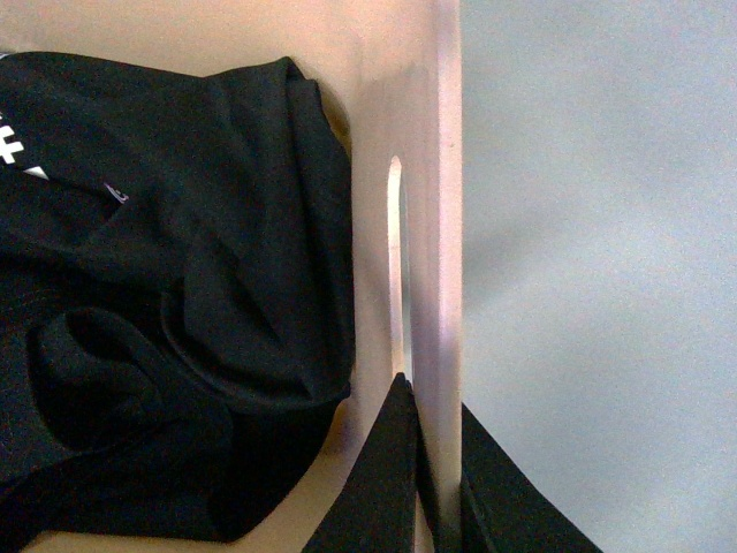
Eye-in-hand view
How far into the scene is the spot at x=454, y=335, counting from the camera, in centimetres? 6.8 centimetres.
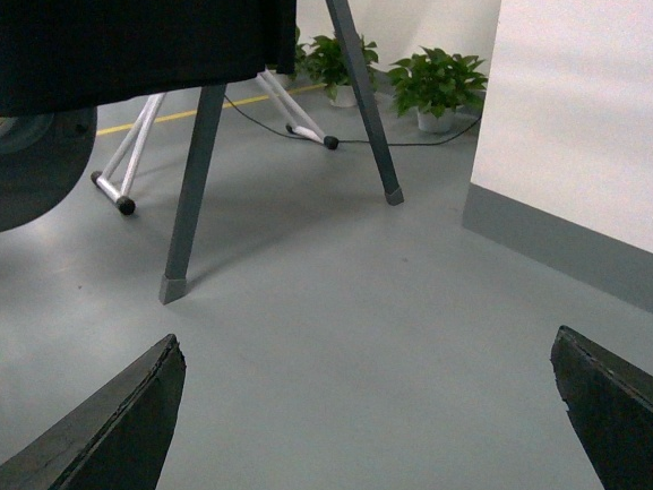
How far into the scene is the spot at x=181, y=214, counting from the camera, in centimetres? 88.7 centimetres.
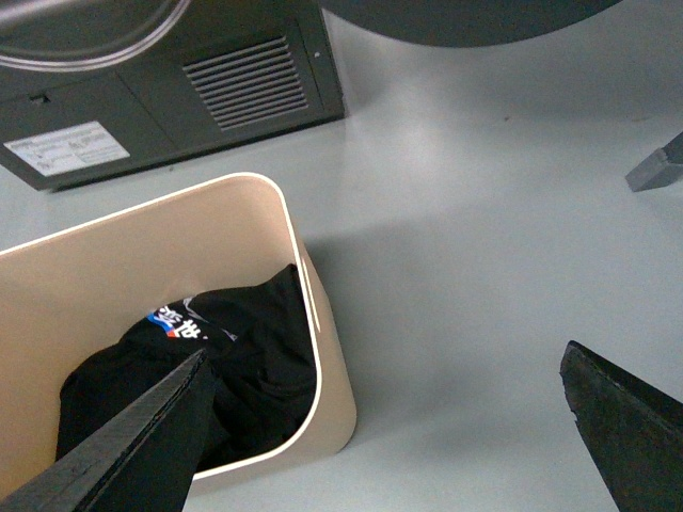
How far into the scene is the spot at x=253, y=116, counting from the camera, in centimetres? 64.8 centimetres.
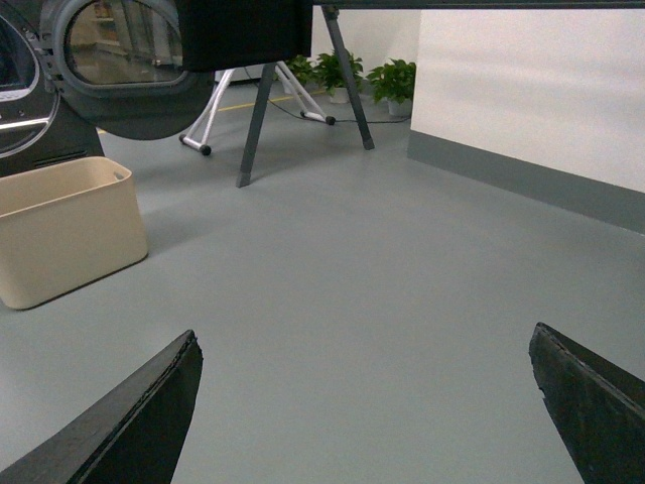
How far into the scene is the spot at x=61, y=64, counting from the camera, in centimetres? 114.1 centimetres.
